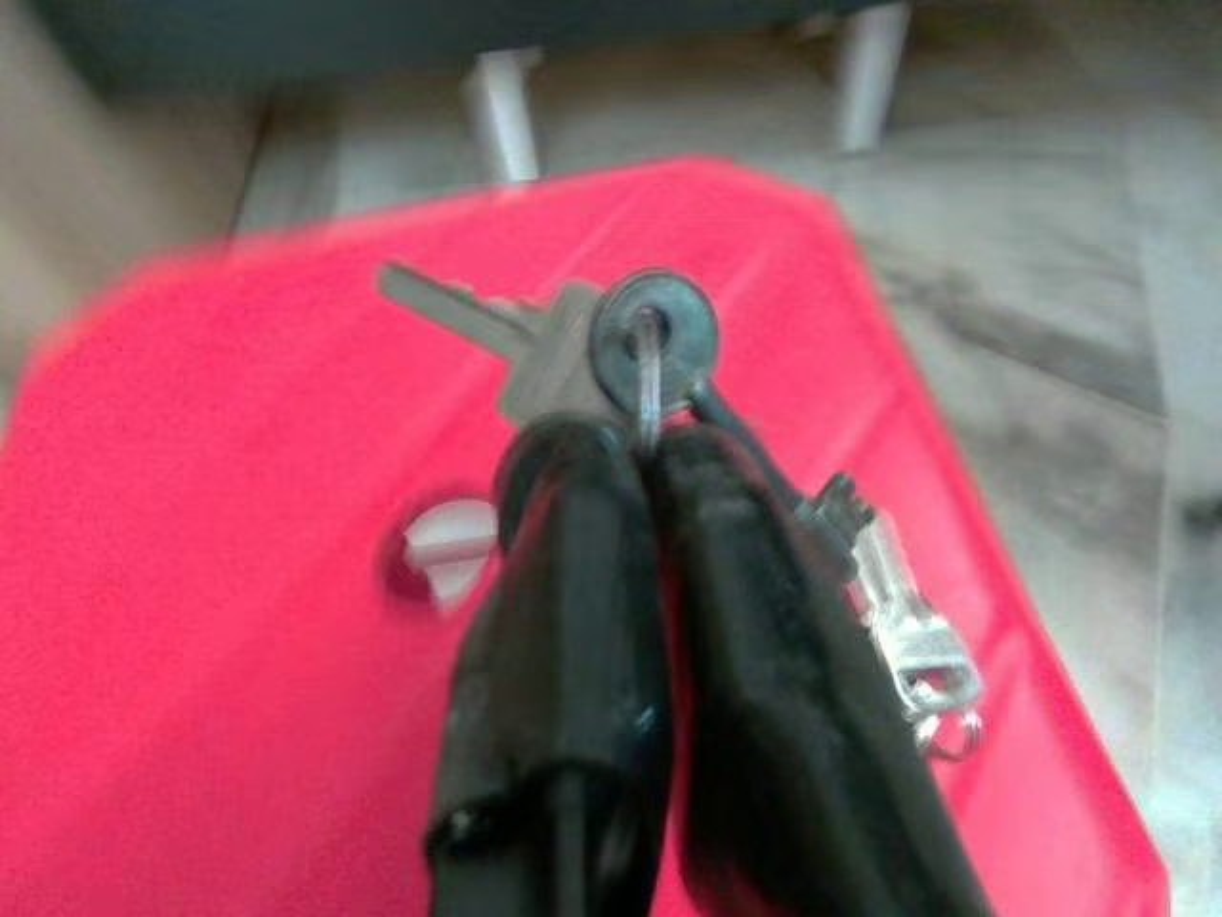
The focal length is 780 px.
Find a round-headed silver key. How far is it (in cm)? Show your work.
Position in the image: (655, 291)
Edges: (590, 343), (716, 343)
Span in the image = 716 - 590 = 126 px
Real span ~ 1.8 cm
Distance from the camera = focal length * real span / span in the image = 780 * 1.8 / 126 = 11.1 cm
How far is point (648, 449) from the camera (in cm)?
9.7
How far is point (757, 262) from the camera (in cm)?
23.5
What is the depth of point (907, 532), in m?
0.182
